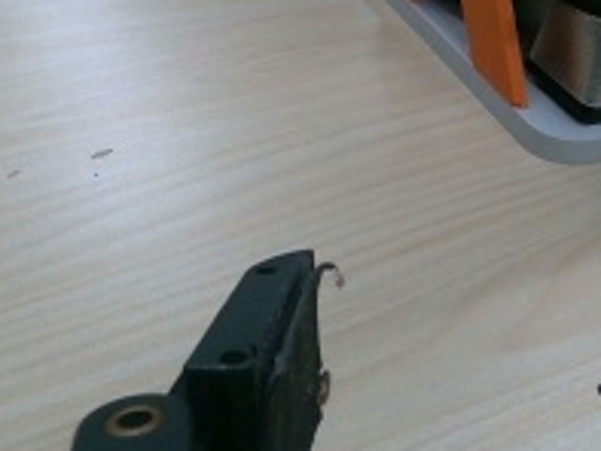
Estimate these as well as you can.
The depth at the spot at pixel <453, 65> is 31.6 cm.
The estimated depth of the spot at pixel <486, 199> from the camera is 25.1 cm.
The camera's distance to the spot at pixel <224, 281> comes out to 23.0 cm.
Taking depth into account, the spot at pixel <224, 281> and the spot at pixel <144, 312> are 2.7 cm apart.
